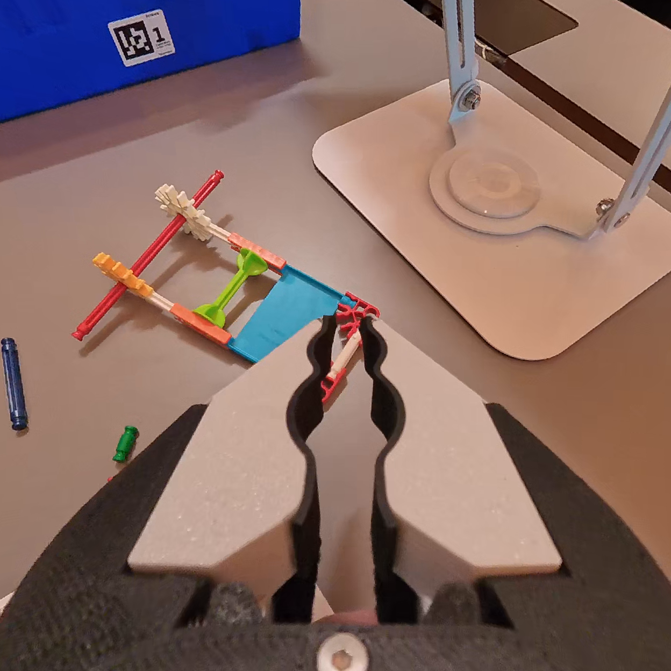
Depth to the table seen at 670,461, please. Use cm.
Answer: I'd estimate 20.6 centimetres.
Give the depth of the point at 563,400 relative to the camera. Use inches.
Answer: Estimated at 8.8 inches.
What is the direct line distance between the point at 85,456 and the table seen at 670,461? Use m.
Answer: ~0.290 metres
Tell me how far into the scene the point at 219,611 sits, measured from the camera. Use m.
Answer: The camera is 0.055 metres from the point at 219,611.
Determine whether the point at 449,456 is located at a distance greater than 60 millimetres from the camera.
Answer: yes
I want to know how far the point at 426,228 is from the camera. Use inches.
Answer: 11.1 inches, roughly.
